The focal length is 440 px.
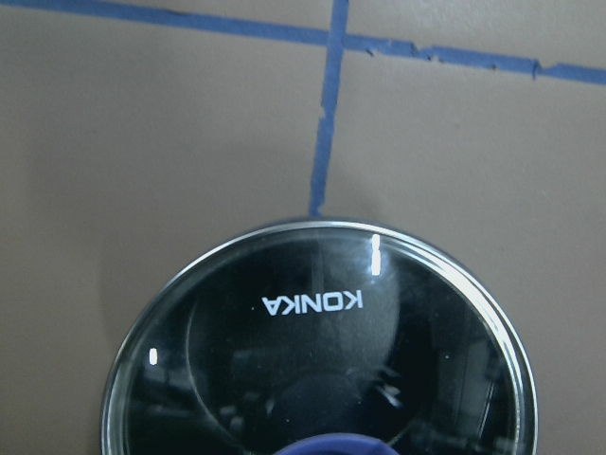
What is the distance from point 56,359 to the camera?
0.266 metres

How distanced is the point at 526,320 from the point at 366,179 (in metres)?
0.136

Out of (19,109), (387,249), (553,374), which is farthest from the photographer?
(553,374)

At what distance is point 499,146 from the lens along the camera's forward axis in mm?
275

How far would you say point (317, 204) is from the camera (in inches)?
10.67

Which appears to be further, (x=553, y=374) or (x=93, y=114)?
(x=553, y=374)

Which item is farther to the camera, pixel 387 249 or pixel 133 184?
pixel 133 184

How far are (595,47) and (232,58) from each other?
0.226m

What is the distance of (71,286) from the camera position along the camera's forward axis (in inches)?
10.46

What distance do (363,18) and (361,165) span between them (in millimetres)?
89

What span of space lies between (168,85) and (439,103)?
0.166m

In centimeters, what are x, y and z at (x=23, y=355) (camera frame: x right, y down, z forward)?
(-17.0, 7.6, 26.5)

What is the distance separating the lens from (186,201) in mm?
267

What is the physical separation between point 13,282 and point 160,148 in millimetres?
119

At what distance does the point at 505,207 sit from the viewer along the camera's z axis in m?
0.277

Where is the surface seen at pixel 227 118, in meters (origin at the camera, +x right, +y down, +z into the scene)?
(-0.046, -0.068, 0.266)

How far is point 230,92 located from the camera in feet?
0.872

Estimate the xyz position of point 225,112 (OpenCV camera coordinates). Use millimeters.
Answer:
(-47, -71, 266)

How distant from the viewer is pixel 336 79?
26.8 centimetres

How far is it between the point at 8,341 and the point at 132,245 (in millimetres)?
94

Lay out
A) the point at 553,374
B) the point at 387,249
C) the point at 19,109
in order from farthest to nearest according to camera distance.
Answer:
the point at 553,374 → the point at 19,109 → the point at 387,249

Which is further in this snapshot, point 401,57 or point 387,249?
point 401,57

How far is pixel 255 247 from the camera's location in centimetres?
21.4
